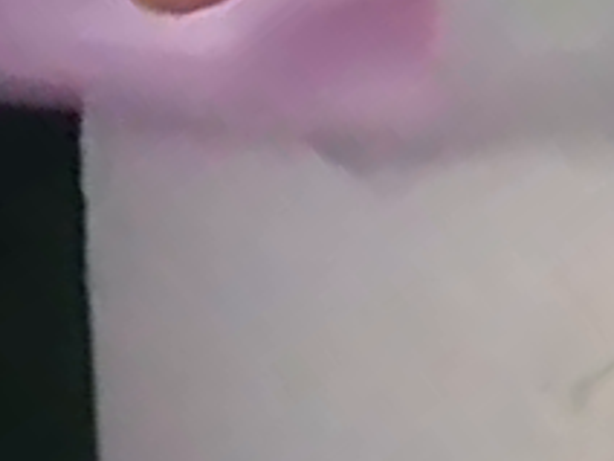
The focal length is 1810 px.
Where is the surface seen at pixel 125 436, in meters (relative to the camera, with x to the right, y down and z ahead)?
(-0.029, 0.032, 0.287)

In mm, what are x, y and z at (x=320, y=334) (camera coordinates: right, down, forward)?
(2, 17, 290)

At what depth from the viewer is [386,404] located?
0.287m

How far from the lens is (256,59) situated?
11.82 inches

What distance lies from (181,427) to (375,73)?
0.068 m

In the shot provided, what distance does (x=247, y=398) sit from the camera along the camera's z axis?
0.941 ft

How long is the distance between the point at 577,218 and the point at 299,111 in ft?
0.163

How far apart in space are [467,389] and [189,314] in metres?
0.046

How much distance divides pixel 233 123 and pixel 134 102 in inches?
0.65

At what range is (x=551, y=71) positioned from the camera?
0.310 metres

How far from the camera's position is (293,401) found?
286 mm

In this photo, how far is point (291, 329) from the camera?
29.0 cm

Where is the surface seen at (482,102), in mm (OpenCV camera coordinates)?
(30, -22, 306)

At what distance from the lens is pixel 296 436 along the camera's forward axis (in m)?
0.284

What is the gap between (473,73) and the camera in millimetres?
306

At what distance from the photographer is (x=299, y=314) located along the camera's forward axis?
291mm

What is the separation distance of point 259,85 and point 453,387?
5.9cm
